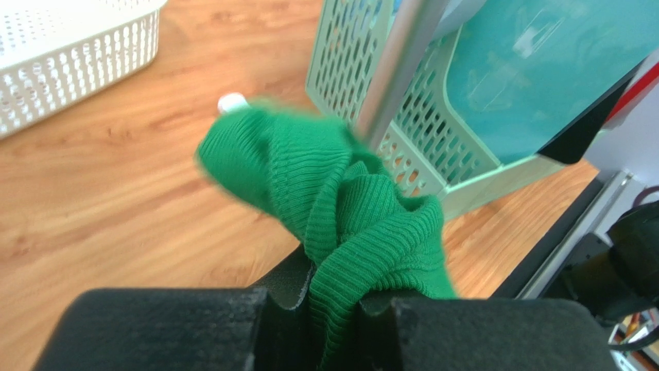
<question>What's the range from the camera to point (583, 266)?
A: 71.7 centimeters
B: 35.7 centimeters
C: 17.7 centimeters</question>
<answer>B</answer>
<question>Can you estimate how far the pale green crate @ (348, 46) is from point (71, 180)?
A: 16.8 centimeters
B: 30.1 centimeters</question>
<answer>B</answer>
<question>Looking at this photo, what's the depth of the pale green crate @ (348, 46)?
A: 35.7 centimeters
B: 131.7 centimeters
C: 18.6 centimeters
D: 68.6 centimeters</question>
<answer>A</answer>
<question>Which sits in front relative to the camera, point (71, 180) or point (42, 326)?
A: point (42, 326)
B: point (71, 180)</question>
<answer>A</answer>
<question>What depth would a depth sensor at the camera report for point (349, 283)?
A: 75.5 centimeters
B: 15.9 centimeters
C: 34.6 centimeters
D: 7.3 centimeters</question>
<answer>D</answer>
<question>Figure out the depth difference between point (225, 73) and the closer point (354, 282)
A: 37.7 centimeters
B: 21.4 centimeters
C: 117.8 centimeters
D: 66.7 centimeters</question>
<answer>A</answer>
